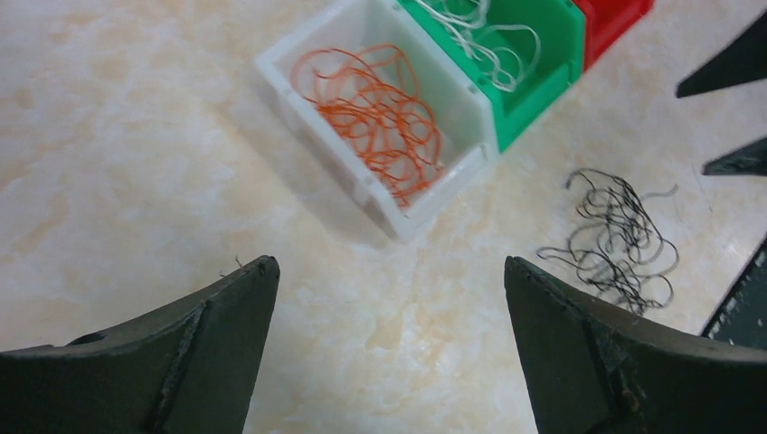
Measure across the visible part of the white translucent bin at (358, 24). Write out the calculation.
Physical size ≈ 18.1 cm
Edge pixels: (303, 23), (459, 190)
Apparent size = sqrt((459 - 303)^2 + (190 - 23)^2) = 229 px
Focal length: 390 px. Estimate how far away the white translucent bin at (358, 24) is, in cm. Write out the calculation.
Depth = focal length * physical size / apparent size = 390 * 18.1 / 229 = 30.8 cm
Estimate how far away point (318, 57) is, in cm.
33.2
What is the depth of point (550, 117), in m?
0.400
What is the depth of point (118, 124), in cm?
34.1
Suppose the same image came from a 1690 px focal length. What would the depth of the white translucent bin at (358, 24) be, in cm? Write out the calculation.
Depth = focal length * physical size / apparent size = 1690 * 18.1 / 229 = 133.6 cm
